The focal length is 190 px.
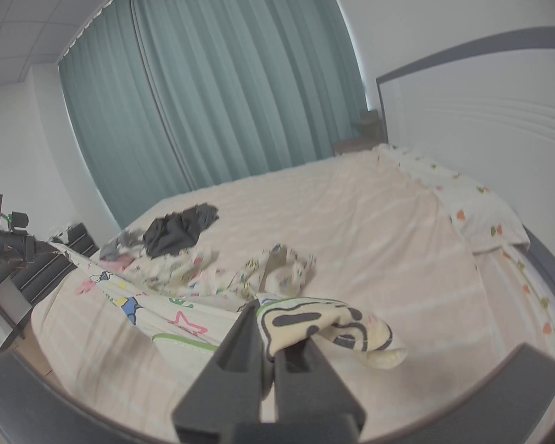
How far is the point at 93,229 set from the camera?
179.6 cm

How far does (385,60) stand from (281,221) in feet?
3.376

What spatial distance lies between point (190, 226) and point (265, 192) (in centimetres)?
42.6

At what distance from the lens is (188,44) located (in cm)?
103.5

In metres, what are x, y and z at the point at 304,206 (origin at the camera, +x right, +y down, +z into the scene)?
(0.102, -0.056, 0.695)

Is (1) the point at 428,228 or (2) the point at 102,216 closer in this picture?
(1) the point at 428,228

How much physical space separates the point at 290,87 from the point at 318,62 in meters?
0.308

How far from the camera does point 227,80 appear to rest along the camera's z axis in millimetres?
1212

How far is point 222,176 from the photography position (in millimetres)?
1673

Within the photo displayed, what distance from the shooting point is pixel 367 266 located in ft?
1.086

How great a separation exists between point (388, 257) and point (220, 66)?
1691 mm

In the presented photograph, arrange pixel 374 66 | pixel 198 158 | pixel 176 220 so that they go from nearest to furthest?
pixel 176 220
pixel 374 66
pixel 198 158

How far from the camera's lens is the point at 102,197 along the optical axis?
6.429 ft

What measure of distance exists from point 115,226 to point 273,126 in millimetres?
2603

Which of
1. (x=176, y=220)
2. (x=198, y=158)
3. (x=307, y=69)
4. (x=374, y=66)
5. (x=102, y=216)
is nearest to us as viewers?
(x=176, y=220)

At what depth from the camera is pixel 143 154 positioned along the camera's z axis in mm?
1599

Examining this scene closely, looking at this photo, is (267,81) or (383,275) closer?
(383,275)

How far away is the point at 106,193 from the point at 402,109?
3.233 m

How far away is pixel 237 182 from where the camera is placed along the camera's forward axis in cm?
132.6

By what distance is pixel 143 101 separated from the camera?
4.236 ft

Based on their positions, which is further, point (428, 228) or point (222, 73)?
point (222, 73)

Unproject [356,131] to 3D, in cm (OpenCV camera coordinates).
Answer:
(68.4, -75.1, 139.9)

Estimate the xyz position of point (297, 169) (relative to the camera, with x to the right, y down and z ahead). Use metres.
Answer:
(0.132, -0.337, 1.179)
